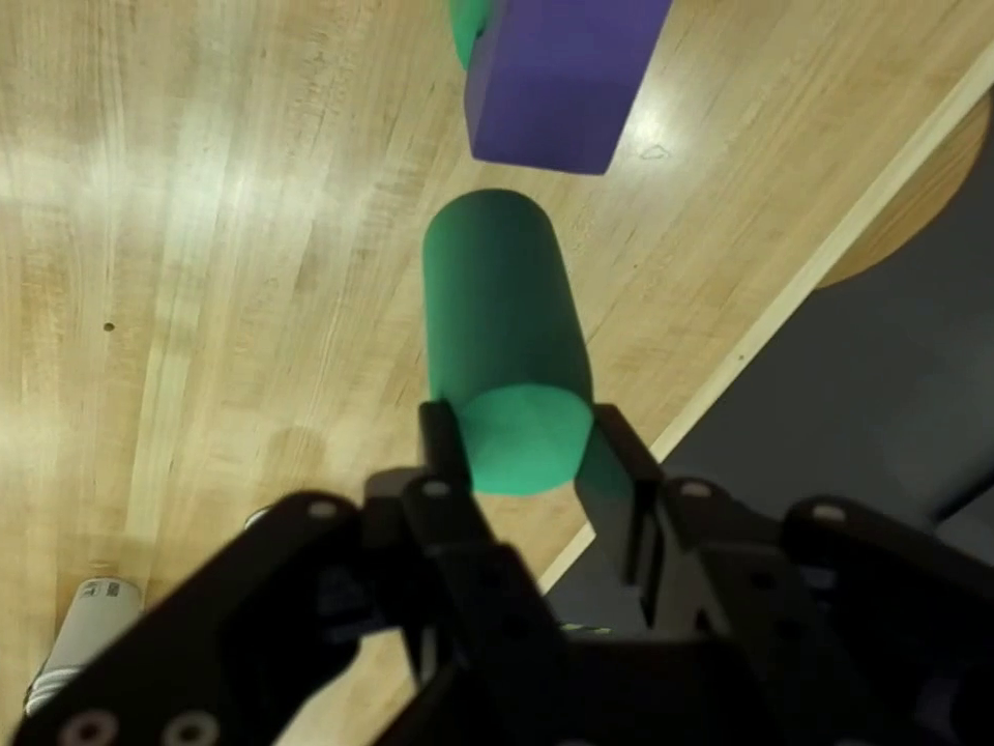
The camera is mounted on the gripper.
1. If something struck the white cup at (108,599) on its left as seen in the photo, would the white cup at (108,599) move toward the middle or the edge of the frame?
the middle
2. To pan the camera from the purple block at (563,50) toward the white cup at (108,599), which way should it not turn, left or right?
right
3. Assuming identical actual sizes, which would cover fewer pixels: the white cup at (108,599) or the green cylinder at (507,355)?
the white cup
